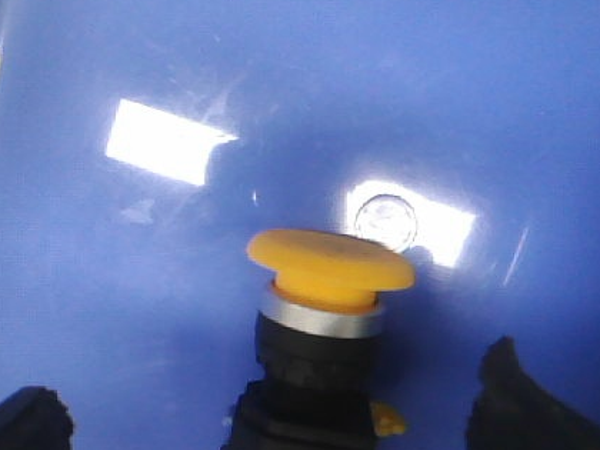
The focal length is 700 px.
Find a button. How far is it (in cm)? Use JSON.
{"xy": [302, 426], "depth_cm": 15.2}
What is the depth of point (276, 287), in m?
0.155
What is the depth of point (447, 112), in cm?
17.3
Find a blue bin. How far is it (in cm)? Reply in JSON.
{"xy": [25, 240], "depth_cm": 18.0}
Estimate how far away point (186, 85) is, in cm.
17.5
